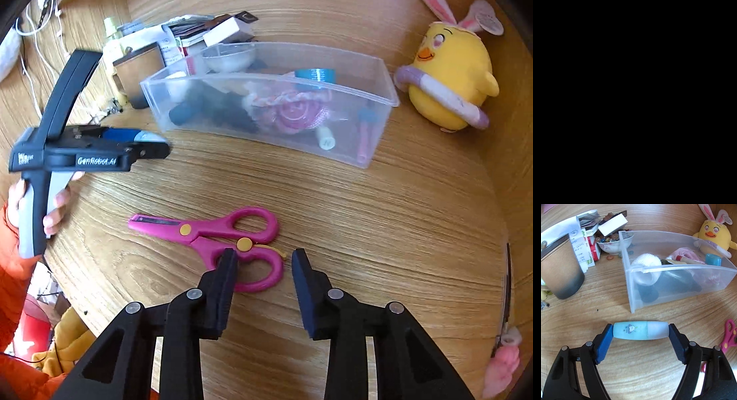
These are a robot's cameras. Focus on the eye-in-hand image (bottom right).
> What depth would a depth sensor at the camera report for the tabletop at pixel column 584, row 309?
14.0 cm
> How far do you reckon the tabletop at pixel column 584, row 309 is from the blue tube at pixel column 640, row 331?
10.4 cm
> Not the pixel distance, the real one: how far is the spot at column 693, row 273 from the spot at column 636, row 268?
7.0 cm
